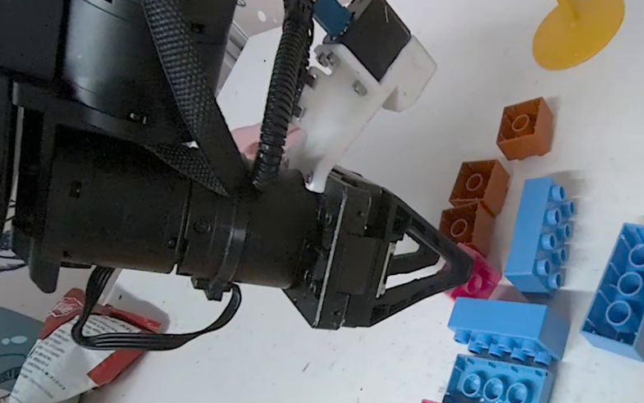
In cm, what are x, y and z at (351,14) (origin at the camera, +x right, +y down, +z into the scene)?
(1.7, -8.1, 28.3)

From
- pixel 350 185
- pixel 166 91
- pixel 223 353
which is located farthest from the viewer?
pixel 223 353

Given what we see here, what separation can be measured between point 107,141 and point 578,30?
0.34 m

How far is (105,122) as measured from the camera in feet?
0.76

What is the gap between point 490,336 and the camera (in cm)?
29.6

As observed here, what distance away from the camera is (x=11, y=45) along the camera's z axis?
22.2 centimetres

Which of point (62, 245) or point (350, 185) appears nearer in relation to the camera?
point (62, 245)

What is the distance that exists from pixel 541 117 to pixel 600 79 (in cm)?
5.5

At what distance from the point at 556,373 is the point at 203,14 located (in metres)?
0.23

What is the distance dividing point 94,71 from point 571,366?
248 millimetres

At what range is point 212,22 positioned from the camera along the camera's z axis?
22.8 cm

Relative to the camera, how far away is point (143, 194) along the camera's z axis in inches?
9.91

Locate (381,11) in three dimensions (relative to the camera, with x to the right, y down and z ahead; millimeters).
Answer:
(31, -83, 280)

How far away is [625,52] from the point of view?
0.37 m

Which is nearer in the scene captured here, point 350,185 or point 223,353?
point 350,185

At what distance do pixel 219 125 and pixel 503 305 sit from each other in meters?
0.17

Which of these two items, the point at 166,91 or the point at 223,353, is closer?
the point at 166,91

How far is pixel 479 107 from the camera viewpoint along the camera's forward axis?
1.491 feet

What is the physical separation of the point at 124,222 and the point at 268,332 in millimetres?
272

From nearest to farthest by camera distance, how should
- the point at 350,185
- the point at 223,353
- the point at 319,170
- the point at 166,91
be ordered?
the point at 166,91, the point at 350,185, the point at 319,170, the point at 223,353

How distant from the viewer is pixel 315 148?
298 millimetres

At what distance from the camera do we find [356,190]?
0.848ft

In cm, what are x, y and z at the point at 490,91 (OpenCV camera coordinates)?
(14.0, -8.5, 45.4)
